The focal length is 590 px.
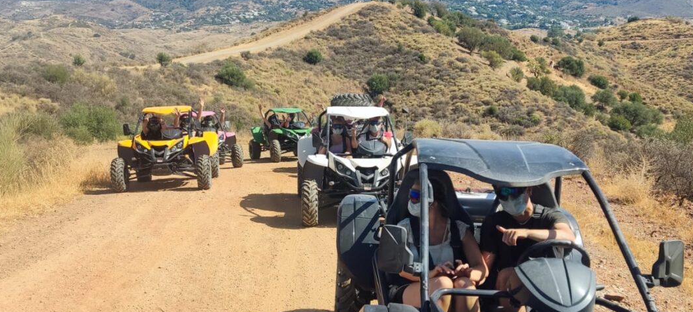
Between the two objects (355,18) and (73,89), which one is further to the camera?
(355,18)

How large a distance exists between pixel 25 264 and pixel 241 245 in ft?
8.38

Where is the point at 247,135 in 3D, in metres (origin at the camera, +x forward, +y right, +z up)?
(25.36, -4.25, 0.89)

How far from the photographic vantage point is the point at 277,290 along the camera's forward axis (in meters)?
6.18

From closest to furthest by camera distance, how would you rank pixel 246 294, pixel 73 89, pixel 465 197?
pixel 465 197, pixel 246 294, pixel 73 89

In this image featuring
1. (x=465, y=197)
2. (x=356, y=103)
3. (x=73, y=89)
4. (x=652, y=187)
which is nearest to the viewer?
(x=465, y=197)

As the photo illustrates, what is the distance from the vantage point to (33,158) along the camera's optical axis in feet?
40.1

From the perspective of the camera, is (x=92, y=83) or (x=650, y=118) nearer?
(x=92, y=83)

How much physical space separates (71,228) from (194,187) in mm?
3846

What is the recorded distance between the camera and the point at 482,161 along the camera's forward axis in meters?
3.50

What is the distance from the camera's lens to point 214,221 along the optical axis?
9.19m

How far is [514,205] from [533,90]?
131 feet

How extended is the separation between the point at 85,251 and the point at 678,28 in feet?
251

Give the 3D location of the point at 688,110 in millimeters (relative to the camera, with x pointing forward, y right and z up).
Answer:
(43517, 25041, 3343)

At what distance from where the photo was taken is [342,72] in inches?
1841

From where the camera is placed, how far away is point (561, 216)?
12.4ft

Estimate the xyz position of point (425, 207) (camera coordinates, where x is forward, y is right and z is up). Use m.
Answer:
(3.37, 0.45, -0.29)

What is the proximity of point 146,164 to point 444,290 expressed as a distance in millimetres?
9476

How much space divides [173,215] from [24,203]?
2.52m

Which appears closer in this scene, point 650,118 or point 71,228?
point 71,228

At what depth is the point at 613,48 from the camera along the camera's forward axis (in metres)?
69.6

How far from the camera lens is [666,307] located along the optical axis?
5734mm

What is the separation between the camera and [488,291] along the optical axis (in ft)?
10.6
